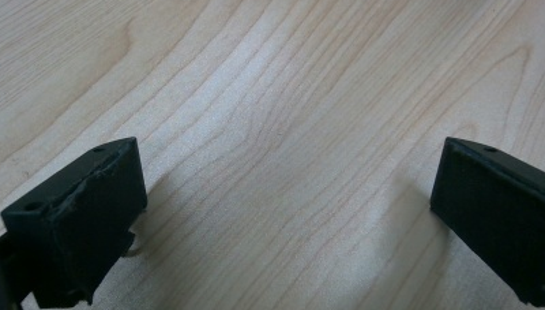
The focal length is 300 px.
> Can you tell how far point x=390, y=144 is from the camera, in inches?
4.1 in.
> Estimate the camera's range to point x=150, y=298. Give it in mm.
83 mm.
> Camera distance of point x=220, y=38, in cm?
12.1 cm.
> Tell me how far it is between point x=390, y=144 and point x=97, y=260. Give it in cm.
9.3 cm.
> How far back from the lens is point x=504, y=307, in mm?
85 mm.
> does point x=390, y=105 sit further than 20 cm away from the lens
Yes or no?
No.
